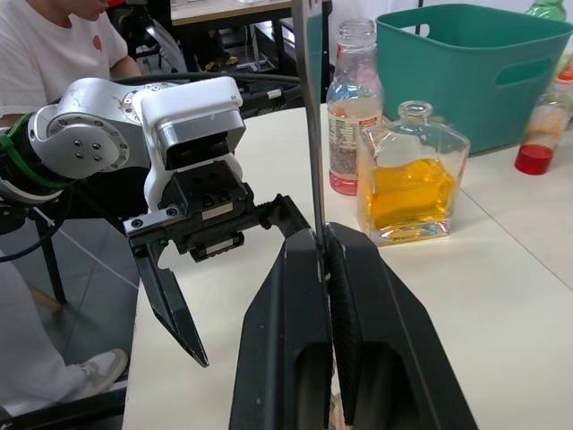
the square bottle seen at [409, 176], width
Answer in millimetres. About 98 millimetres
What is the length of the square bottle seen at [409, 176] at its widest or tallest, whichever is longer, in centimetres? About 14.3 centimetres
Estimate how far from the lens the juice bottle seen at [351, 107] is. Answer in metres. About 0.384 metres
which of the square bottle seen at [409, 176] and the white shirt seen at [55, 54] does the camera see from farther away The white shirt
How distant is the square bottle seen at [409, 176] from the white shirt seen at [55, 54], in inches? About 36.3 inches
